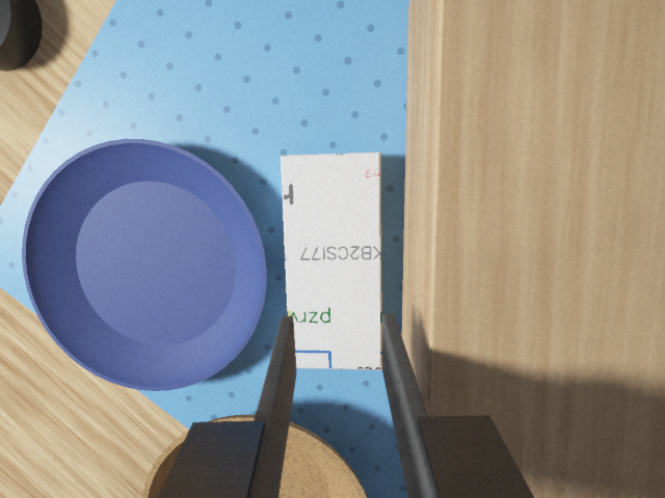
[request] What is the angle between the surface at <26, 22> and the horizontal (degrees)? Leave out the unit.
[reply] 90
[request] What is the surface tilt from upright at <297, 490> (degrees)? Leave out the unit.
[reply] 90
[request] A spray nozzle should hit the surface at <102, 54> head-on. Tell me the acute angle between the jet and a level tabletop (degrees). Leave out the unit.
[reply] 90
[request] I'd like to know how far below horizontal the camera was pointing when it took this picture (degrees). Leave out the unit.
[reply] 79
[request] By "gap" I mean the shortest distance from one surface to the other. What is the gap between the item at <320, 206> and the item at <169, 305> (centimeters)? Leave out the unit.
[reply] 1
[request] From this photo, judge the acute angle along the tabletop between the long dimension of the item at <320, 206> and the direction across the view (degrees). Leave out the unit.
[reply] 89
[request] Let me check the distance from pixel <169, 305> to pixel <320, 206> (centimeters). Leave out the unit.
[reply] 10
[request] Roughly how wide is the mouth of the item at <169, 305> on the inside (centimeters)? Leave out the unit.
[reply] 13
